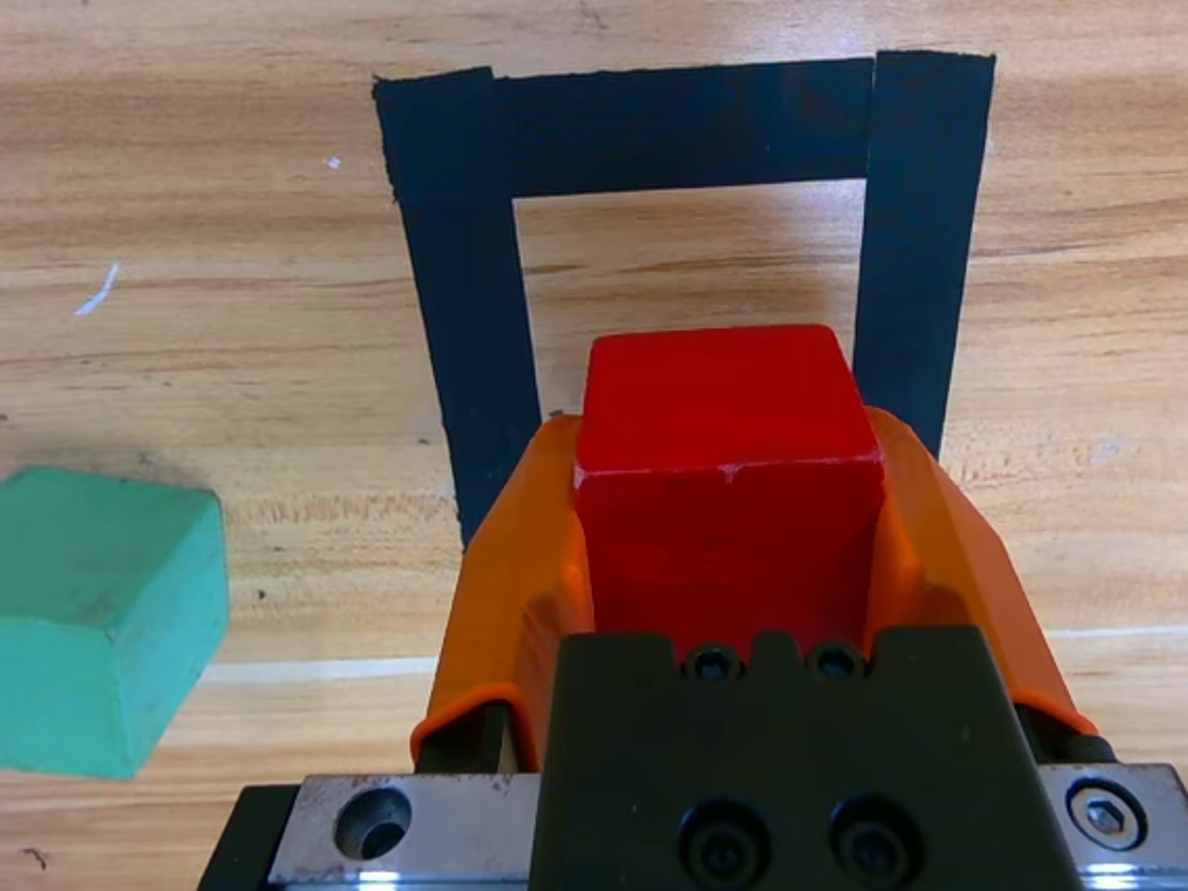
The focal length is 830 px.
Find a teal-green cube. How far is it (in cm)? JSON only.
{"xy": [113, 576], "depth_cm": 14.8}
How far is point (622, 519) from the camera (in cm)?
11.3
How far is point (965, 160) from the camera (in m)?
0.143
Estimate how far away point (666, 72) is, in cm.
13.5
